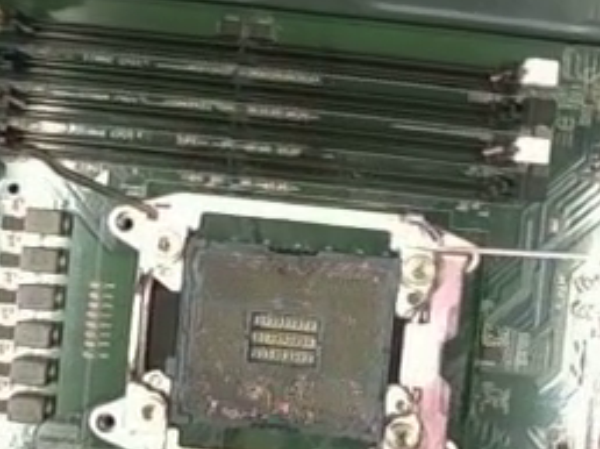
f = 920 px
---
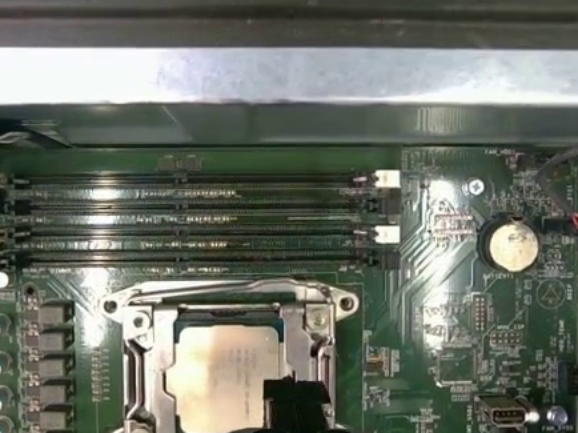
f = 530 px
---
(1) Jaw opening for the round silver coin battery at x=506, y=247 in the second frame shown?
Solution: Just about 2.3 cm.
